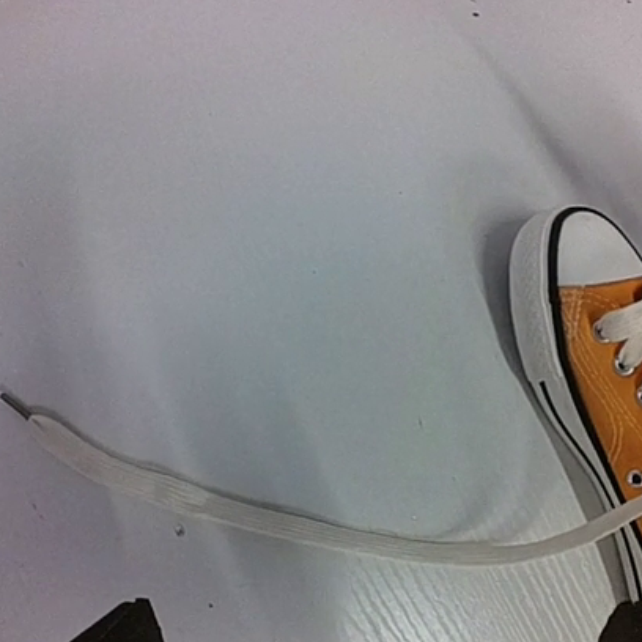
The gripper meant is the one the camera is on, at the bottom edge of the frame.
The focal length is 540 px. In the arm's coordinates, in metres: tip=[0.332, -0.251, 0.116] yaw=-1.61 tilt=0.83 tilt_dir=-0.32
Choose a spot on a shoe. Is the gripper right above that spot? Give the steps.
Shoe: pixel (598, 342)
Spot straight below the gripper: (308, 591)
Error right in the picture ≈ 0.110 m
Error up in the picture ≈ 0.097 m
Picture right, in the arm's axes = (cos(yaw), sin(yaw)) = (cos(-1.61), sin(-1.61)) = (-0.039, -0.999)
Picture up, in the arm's axes = (-sin(yaw), cos(yaw)) = (0.999, -0.039)
Move = error right * picture right + error up * picture up = 0.110 * (-0.039, -0.999) + 0.097 * (0.999, -0.039) = (0.093, -0.114) m
Target = tip + move = (0.332, -0.251) + (0.093, -0.114) = (0.425, -0.365) m
Distance to move = sqrt(0.093^2 + (-0.114)^2) = 0.147 m
Lined up (within 0.02 m)? 0.147 >= 0.02, so no
